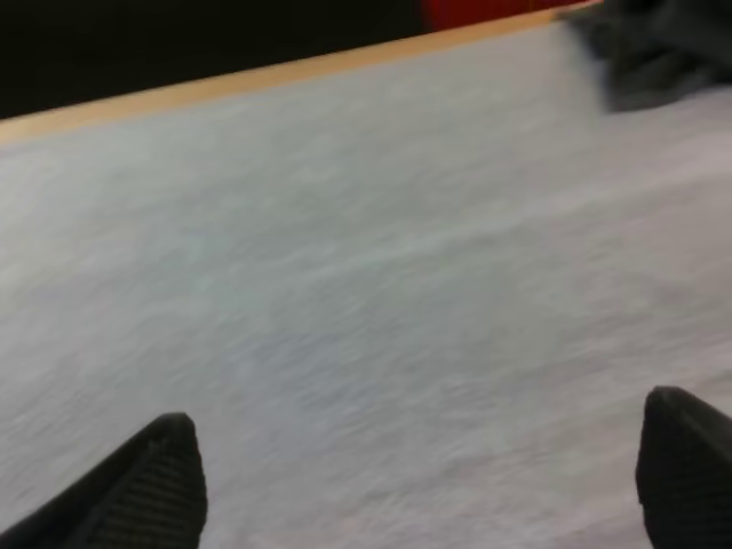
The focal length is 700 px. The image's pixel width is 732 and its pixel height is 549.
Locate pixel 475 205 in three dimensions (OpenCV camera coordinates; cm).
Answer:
(7.1, -6.0, 52.0)

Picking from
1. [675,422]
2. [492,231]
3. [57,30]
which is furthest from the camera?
[57,30]

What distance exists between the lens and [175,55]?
74.7 centimetres

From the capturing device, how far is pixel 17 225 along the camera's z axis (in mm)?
530

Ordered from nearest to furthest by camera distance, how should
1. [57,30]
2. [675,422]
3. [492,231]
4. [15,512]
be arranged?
[675,422]
[15,512]
[492,231]
[57,30]

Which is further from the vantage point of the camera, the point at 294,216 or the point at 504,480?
the point at 294,216

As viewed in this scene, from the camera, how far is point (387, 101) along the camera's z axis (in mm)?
620

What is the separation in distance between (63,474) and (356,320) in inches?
7.42

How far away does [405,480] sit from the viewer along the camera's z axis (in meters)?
0.371

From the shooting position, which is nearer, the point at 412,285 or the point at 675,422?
the point at 675,422

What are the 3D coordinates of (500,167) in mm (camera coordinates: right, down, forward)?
(94, -93, 549)

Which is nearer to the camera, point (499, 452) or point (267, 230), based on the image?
point (499, 452)

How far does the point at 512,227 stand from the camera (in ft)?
1.643

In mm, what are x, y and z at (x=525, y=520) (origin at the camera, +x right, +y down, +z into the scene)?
(73, 119, 354)

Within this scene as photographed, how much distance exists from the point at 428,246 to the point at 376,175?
91 millimetres

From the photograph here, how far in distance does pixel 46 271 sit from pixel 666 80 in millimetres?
514

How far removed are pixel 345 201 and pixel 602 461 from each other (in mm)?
265

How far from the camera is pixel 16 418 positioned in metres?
0.410

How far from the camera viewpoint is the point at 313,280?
0.475m

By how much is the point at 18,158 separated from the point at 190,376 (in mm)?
300

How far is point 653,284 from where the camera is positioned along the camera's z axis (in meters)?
0.457

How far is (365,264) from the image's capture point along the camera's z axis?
1.583 ft

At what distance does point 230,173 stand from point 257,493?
28.3 centimetres
